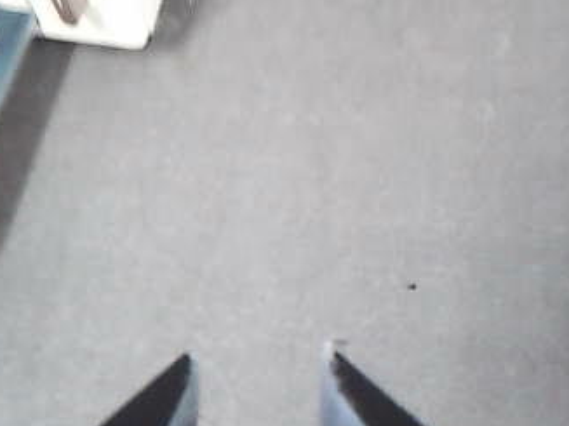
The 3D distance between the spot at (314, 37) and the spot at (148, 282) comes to 190 millimetres.
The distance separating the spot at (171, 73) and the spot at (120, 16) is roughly 57 millimetres.
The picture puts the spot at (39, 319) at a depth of 411 millimetres.
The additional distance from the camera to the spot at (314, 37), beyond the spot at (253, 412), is 108 millimetres.
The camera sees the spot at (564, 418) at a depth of 384 millimetres.
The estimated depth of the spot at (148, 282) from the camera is 420 millimetres.
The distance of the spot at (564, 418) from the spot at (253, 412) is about 151 millimetres.
